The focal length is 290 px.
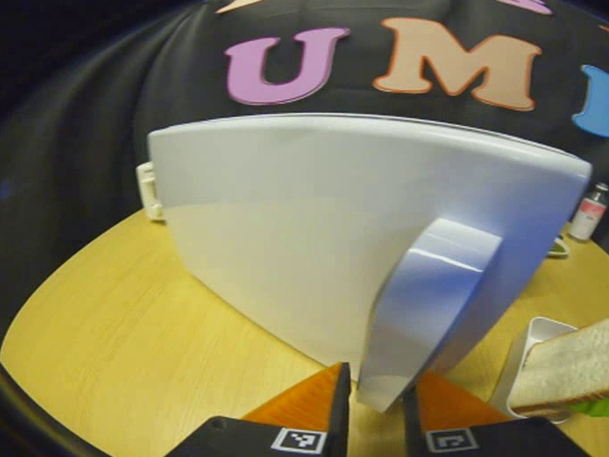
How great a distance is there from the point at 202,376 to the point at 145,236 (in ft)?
1.39

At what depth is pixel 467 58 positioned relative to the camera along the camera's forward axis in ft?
1.40

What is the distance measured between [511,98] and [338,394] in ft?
2.24

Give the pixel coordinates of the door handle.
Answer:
[422,310]

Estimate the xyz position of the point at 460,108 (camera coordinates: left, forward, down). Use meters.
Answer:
(-0.305, 0.491, -0.306)

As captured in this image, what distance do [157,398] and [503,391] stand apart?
1.183ft

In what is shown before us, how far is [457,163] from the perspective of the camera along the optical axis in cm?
7.2

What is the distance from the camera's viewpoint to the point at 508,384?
17.9 cm

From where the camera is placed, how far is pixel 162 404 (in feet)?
0.70

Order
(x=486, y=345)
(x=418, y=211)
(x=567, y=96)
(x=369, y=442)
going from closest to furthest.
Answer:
(x=418, y=211), (x=369, y=442), (x=486, y=345), (x=567, y=96)

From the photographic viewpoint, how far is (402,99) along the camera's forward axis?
0.52m

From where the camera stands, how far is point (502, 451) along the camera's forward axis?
40 millimetres

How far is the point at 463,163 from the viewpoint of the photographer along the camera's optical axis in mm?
71

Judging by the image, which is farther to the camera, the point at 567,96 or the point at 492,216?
the point at 567,96

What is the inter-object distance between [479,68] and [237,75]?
0.56 meters

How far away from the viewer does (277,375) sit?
9.62 inches

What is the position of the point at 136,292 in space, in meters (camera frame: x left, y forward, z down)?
(0.265, 0.370, 0.095)

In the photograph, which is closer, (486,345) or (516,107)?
(486,345)
